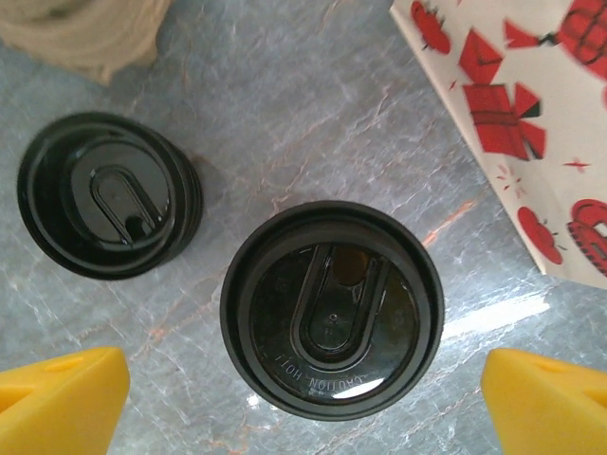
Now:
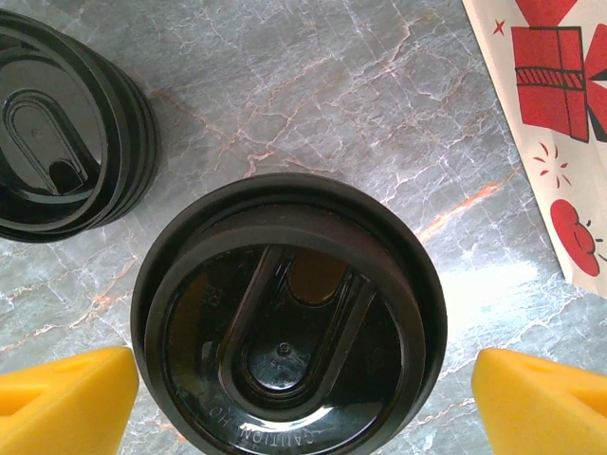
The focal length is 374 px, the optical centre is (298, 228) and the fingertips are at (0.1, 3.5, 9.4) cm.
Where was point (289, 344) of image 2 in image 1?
[336, 315]
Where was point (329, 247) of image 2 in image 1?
[359, 241]
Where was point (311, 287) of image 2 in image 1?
[347, 273]
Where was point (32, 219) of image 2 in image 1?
[111, 262]
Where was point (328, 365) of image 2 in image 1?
[365, 325]
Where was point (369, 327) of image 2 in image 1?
[390, 295]
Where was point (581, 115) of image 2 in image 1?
[520, 142]
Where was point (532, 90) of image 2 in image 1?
[484, 127]
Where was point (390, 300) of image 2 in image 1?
[402, 273]
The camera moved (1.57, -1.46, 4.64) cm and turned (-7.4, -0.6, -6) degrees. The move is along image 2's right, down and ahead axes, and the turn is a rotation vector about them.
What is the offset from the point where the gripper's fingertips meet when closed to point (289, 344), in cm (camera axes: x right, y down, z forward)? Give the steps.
In image 1: (336, 315)
Lens distortion: small
Without the rotation = (336, 315) rotated by (7.4, 0.6, 6) degrees = (332, 269)
Disparity in y = 269 - 344 = -75 px
Pixels from centre = 269 - 228 = 41 px
Depth = (focal length × move down - pixels from centre × move ahead) / disparity = (374 × (-1.46) - 41 × 4.64) / (-75) = (-546.04 - 190.24) / (-75) = -736.28 / (-75) = 9.8 cm
Right of the camera = (x - centre x) × depth / focal length = (289 - 298) × 9.8 / 374 = -0.2 cm
Down from the camera = (y - centre y) × depth / focal length = (344 - 228) × 9.8 / 374 = 3.0 cm
Offset = (right, down, depth) - fingertips = (-0.2, 3.0, 9.8) - (0.1, 3.5, 9.4) = (-0.3, -0.5, 0.4) cm
Between the fingers? maybe
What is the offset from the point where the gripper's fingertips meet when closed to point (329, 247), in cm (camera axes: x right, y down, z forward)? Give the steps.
In image 1: (359, 241)
Lens distortion: small
Without the rotation = (359, 241) rotated by (7.4, 0.6, 6) degrees = (364, 199)
Disparity in y = 199 - 247 = -48 px
Pixels from centre = 199 - 228 = -29 px
Depth = (focal length × move down - pixels from centre × move ahead) / disparity = (374 × (-1.46) - (-29) × 4.64) / (-48) = (-546.04 - (-134.56)) / (-48) = -411.48 / (-48) = 8.6 cm
Right of the camera = (x - centre x) × depth / focal length = (329 - 298) × 8.6 / 374 = 0.7 cm
Down from the camera = (y - centre y) × depth / focal length = (247 - 228) × 8.6 / 374 = 0.4 cm
Offset = (right, down, depth) - fingertips = (0.7, 0.4, 8.6) - (0.1, 3.5, 9.4) = (0.6, -3.1, -0.8) cm
Between the fingers? no
